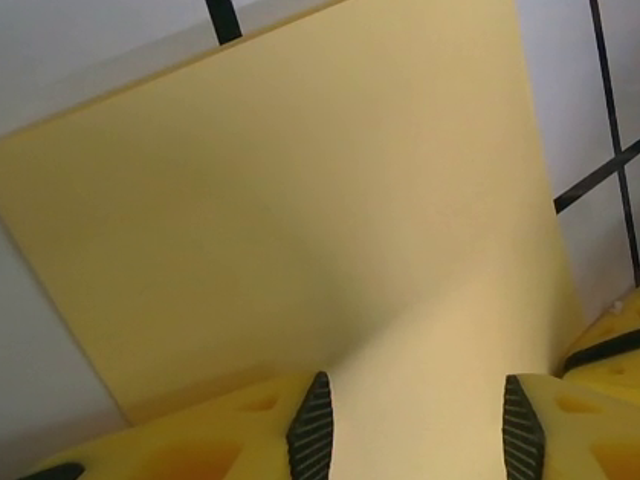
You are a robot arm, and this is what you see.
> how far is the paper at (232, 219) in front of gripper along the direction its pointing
Around 0.7 centimetres
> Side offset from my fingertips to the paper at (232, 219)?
Left by 2.7 centimetres
